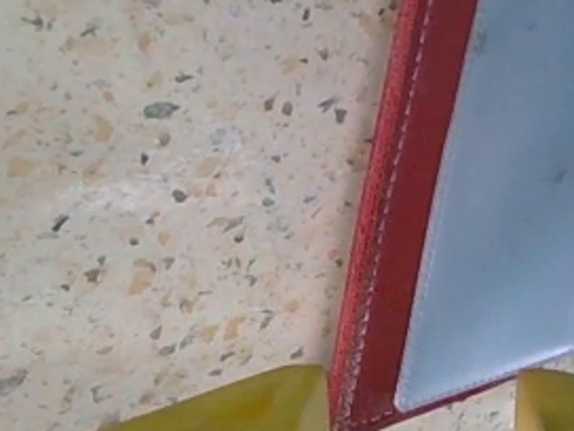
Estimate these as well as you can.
depth reading for the spot at pixel 294,1: 4.5 inches
depth reading for the spot at pixel 372,75: 5.0 inches
estimated depth of the spot at pixel 152,110: 4.4 inches
the spot at pixel 387,5 z-depth: 4.8 inches
the spot at pixel 176,317 camera range: 5.2 inches
camera depth of the spot at pixel 28,233: 4.4 inches
